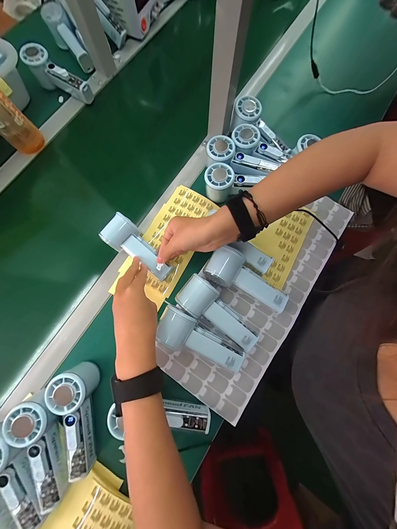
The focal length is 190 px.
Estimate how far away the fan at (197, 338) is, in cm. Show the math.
Edges: (159, 320), (241, 366)
Real size ~ 15.9 cm
Apparent size = sqrt((241 - 159)**2 + (366 - 320)**2) = 94 px
Depth = focal length * real size / apparent size = 190 * 15.9 / 94 = 32.1 cm
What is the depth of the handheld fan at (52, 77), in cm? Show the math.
Edges: (21, 47), (90, 104)
Real size ~ 21.5 cm
Apparent size = sqrt((90 - 21)**2 + (104 - 47)**2) = 89 px
Depth = focal length * real size / apparent size = 190 * 21.5 / 89 = 45.9 cm
